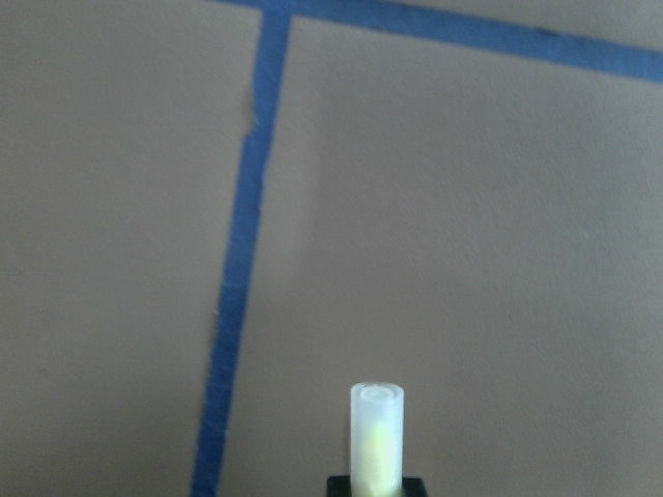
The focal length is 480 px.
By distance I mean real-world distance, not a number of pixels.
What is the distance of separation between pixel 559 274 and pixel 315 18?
4.80 inches

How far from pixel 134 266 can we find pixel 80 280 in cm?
2.0

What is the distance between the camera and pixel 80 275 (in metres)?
0.169

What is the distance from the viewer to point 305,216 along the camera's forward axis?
6.56 inches

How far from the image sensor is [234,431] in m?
0.172

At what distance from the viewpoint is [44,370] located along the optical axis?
0.171 metres

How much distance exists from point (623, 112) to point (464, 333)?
0.093 metres

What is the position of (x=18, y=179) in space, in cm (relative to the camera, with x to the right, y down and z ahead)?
(-11.0, -2.3, 16.6)

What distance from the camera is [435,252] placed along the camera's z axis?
0.167 metres

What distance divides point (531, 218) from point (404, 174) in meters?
0.047

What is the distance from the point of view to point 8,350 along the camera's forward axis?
0.560 ft

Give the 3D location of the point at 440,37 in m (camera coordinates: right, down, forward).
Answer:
(0.037, -0.071, 0.162)

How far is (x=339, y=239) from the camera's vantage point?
0.167 meters

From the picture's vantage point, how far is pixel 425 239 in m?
0.167

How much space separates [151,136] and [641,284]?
0.178 metres

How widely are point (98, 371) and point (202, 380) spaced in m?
0.037

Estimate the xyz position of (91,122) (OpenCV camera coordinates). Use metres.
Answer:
(-0.083, -0.043, 0.165)

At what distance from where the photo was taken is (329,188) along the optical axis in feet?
0.544
